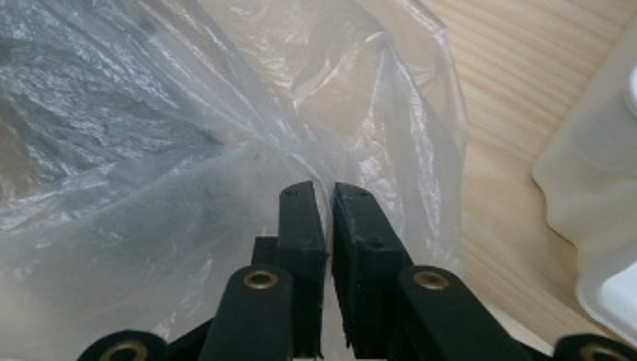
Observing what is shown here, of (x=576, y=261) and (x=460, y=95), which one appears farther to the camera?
(x=460, y=95)

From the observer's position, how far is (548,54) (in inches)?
8.07

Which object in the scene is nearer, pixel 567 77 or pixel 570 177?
pixel 570 177

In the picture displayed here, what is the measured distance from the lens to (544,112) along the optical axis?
0.19 meters

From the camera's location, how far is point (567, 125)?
6.80 inches

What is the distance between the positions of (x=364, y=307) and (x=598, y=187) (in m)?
0.10

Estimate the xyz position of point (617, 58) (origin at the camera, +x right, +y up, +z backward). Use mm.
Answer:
(125, 51, -180)

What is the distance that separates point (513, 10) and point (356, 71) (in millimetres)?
102

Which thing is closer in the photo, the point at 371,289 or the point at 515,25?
the point at 371,289

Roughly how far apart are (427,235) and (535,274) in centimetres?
5.2

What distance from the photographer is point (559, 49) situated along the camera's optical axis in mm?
207

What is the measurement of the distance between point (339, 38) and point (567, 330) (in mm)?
147

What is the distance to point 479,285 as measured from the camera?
16.0cm

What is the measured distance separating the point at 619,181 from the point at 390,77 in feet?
0.28

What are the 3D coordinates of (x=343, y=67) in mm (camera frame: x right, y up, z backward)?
(10, 47, -173)

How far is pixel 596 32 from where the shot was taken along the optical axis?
0.21 m

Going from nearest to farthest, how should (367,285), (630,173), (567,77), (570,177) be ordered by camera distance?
1. (367,285)
2. (630,173)
3. (570,177)
4. (567,77)

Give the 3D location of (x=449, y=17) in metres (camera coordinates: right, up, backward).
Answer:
(0.066, 0.082, -0.211)

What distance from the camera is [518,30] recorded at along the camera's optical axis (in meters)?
0.21

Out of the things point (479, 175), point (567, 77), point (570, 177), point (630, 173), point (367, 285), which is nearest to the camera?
point (367, 285)

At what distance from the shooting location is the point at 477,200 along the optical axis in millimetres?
174

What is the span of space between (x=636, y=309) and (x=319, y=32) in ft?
0.54

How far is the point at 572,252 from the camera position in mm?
168
